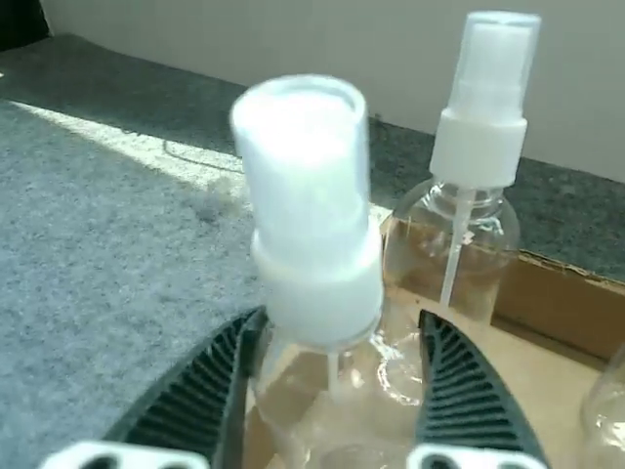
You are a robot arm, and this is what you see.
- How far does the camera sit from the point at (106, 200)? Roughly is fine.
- 29 centimetres
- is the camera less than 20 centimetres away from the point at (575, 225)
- no
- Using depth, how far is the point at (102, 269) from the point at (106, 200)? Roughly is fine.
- 7 centimetres
